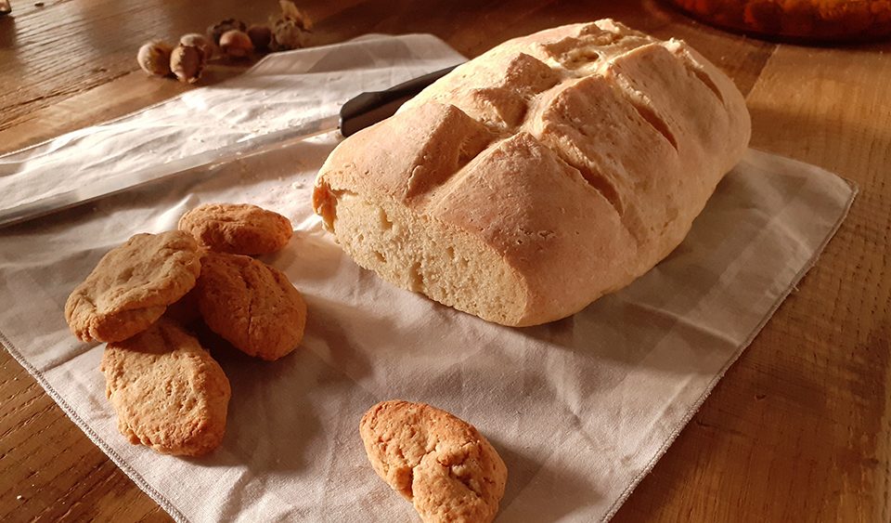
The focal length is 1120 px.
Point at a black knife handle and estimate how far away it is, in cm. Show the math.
Position in the image: (382, 102)
Edge pixels: (341, 124), (457, 66)
Span in the image = sqrt((457 - 341)^2 + (124 - 66)^2) = 130 px
Actual span ≈ 8.7 cm
Distance = focal length * actual span / span in the image = 1120 * 8.7 / 130 = 75.0 cm
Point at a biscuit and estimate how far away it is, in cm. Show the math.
Position in the image: (167, 391)
Edge pixels: (125, 340), (213, 448)
Span in the image = sqrt((213 - 125)^2 + (448 - 340)^2) = 139 px
Actual span ≈ 6.6 cm
Distance = focal length * actual span / span in the image = 1120 * 6.6 / 139 = 53.2 cm
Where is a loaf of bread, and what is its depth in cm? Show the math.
Position in the image: (539, 172)
Edge pixels: (335, 235), (743, 105)
Span in the image = sqrt((743 - 335)^2 + (235 - 105)^2) = 428 px
Actual span ≈ 23.0 cm
Distance = focal length * actual span / span in the image = 1120 * 23.0 / 428 = 60.2 cm
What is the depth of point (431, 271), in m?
0.60
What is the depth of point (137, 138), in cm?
75.7
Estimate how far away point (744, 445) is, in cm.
54.0
